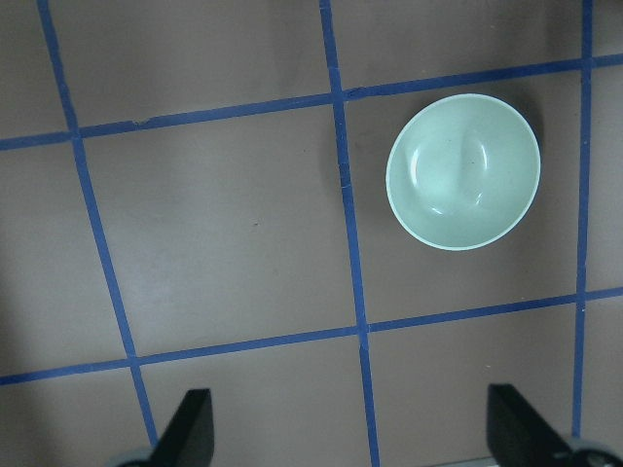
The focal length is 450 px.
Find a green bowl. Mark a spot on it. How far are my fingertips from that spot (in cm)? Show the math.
Where the fingertips would meet: pixel (346, 396), depth ≈ 16.0 cm
Green bowl: pixel (463, 164), depth ≈ 43.8 cm
Ahead = object depth - fingertip depth = 43.8 - 16.0 = 27.8 cm
Right of the fingertips ≈ 13.3 cm
Down from the fingertips ≈ -12.4 cm
Distance = √(ahead² + right² + down²) = √(27.8² + 13.3² + (-12.4)²) = 33.2 cm
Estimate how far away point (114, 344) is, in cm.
47.6
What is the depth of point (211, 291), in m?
0.47
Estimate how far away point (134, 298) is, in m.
0.46
